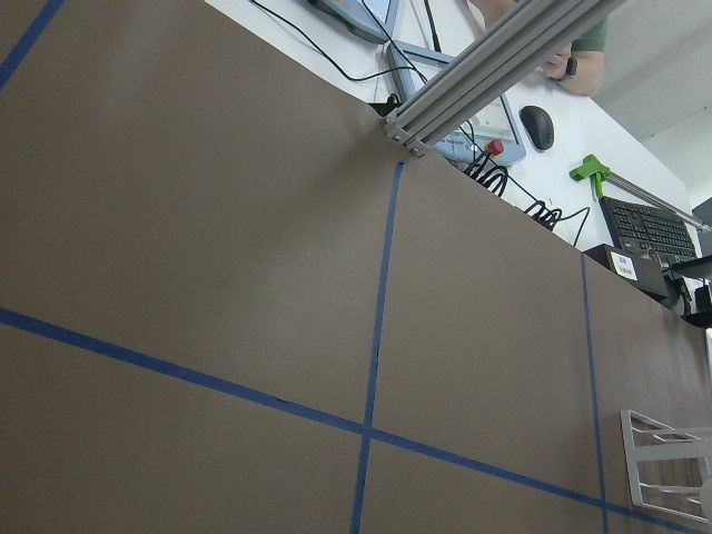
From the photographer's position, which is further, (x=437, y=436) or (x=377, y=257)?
(x=377, y=257)

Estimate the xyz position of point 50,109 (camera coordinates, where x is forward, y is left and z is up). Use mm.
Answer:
(427, 254, 133)

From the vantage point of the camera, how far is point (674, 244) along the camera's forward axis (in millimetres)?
1363

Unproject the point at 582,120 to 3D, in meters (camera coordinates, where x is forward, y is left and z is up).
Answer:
(1.339, -0.585, 0.387)

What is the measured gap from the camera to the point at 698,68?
6.955 ft

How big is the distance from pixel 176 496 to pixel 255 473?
6.5 centimetres

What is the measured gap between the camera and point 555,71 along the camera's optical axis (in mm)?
1229

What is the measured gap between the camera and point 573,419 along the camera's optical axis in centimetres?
70.1

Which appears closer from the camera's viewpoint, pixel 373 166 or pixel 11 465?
pixel 11 465

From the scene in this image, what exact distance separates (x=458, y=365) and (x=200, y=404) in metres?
0.31

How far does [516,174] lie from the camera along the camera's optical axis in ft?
3.43

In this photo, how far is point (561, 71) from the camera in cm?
123.4

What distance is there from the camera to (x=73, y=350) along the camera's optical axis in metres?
0.38

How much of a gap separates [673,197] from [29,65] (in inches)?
65.08

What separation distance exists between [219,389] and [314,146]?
0.30m

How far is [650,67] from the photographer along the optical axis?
7.571 ft

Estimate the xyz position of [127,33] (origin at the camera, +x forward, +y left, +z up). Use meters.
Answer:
(0.495, 0.220, 0.227)

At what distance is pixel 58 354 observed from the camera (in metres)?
0.37

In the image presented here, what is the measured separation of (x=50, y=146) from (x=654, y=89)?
8.226 feet

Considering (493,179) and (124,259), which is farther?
(493,179)

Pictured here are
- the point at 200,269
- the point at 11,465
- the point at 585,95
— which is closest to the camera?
the point at 11,465

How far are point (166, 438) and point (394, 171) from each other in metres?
0.41

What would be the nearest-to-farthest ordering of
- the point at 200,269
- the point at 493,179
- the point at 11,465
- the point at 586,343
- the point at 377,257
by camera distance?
the point at 11,465 < the point at 200,269 < the point at 377,257 < the point at 586,343 < the point at 493,179
